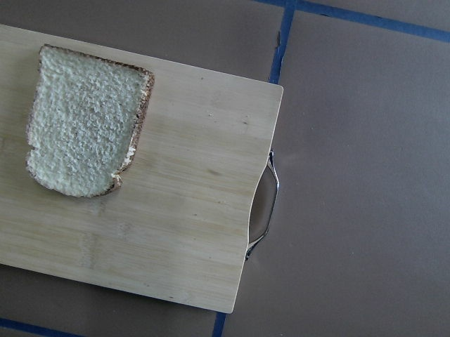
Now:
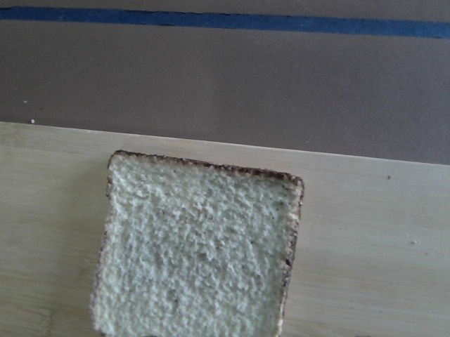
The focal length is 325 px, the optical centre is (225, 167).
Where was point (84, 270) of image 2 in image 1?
[24, 116]
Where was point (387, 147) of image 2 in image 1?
[208, 62]
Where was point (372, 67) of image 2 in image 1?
[207, 12]
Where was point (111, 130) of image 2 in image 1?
[44, 32]
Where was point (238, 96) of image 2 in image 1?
[126, 20]
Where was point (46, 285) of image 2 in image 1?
[0, 123]
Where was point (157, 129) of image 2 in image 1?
[74, 35]
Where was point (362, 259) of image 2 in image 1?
[181, 121]
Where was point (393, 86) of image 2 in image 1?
[217, 26]
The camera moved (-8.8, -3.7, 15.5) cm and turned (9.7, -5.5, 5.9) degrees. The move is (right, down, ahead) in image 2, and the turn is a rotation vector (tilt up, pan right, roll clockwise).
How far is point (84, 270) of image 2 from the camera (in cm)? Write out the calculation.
In image 1: (24, 116)
Lens distortion: small
Without the rotation = (24, 116) rotated by (-9.7, 5.5, -5.9) degrees = (65, 191)
Shift in y = 191 - 270 = -79 px
Pixels from centre = 191 - 167 = 24 px
Depth = (focal length * move down - pixels from centre * move ahead) / shift = (325 * (-3.7) - 24 * 15.5) / (-79) = (-1202.5 - 372) / (-79) = -1574.5 / (-79) = 19.9 cm
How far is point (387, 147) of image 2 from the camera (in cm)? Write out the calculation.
In image 1: (208, 62)
Lens distortion: small
Without the rotation = (208, 62) rotated by (-9.7, 5.5, -5.9) degrees = (232, 121)
Shift in x = 232 - 387 = -155 px
Pixels from centre = 232 - 225 = 7 px
Depth = (focal length * move right - pixels from centre * move ahead) / shift = (325 * (-8.8) - 7 * 15.5) / (-155) = (-2860 - 108.5) / (-155) = -2968.5 / (-155) = 19.2 cm
